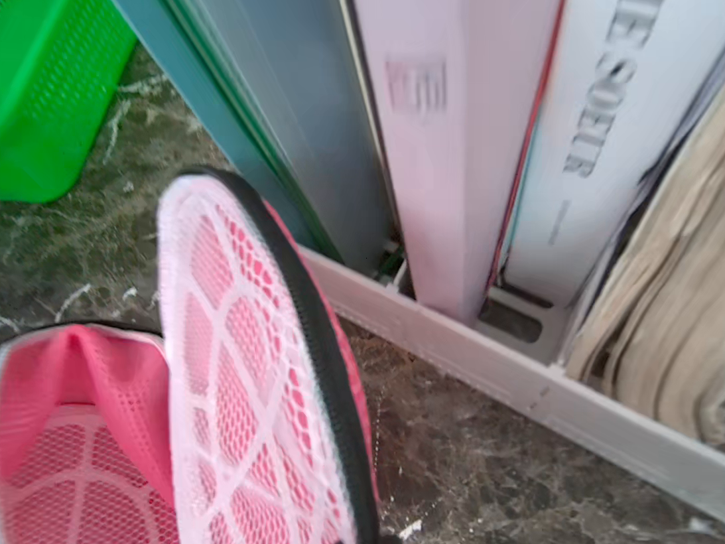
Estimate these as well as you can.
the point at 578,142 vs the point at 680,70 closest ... the point at 680,70
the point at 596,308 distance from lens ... 17.3cm
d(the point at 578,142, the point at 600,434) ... 13.2cm
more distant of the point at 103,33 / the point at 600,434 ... the point at 103,33
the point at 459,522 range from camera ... 24.8cm
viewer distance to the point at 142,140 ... 42.9cm
